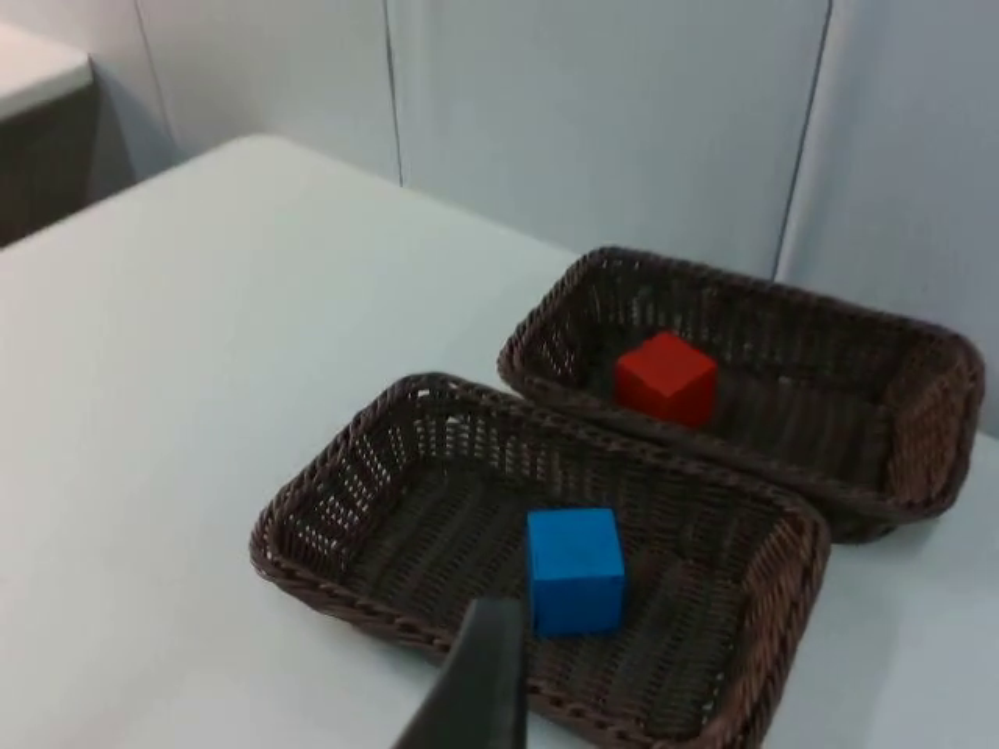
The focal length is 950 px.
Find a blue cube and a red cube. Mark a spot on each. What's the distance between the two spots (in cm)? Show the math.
Blue cube: at (573, 546), depth ≈ 52.1 cm
Red cube: at (664, 381), depth ≈ 61.9 cm
Offset across the image ≈ 11.4 cm
Depth offset = 61.9 - 52.1 = 9.8 cm
Total distance = sqrt(offset across the image^2 + depth offset^2) = sqrt(11.4^2 + 9.8^2) = 15.0 cm
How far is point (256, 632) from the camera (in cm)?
56.1
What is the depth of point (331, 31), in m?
0.91
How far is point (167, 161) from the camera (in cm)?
121.5
